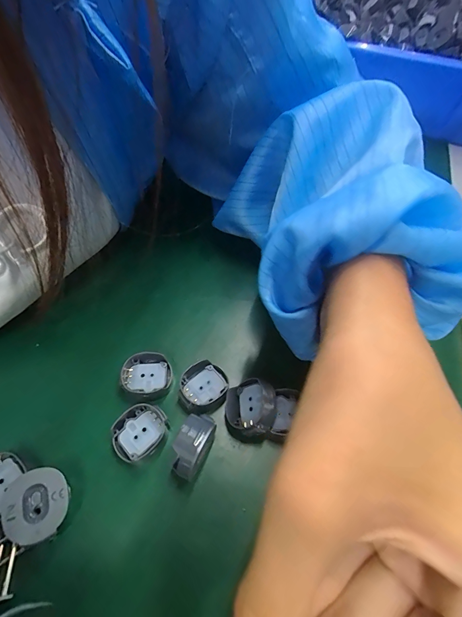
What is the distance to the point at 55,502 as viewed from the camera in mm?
136

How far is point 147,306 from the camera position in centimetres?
22.2

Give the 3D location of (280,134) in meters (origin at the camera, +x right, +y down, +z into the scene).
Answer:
(0.028, -0.100, 0.175)

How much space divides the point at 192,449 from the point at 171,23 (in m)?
0.200

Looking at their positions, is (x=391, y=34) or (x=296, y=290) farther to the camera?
(x=391, y=34)

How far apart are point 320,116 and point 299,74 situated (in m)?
0.028

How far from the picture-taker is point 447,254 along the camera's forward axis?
116 mm

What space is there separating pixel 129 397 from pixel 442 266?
0.167 m

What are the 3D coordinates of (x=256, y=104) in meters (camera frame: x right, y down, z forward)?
(0.015, -0.118, 0.176)

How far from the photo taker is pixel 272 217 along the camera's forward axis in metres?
0.176

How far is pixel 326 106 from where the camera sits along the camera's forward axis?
16.1 centimetres

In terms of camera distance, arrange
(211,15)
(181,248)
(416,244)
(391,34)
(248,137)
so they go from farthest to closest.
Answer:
(391,34) > (181,248) > (248,137) > (211,15) > (416,244)

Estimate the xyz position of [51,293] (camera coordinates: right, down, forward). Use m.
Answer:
(-0.099, -0.008, 0.168)

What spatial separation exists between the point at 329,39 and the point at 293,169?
0.266 ft

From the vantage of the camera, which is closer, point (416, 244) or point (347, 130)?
point (416, 244)

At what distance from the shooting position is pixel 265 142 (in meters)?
0.186

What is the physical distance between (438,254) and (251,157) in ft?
0.407

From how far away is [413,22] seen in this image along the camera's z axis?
16.85 inches

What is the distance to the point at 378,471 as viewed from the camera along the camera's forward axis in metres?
0.069

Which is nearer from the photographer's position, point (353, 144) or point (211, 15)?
point (211, 15)

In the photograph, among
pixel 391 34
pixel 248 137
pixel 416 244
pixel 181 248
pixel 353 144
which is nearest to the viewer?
pixel 416 244

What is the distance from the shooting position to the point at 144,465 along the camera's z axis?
6.35 inches

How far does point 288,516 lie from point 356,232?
0.276ft
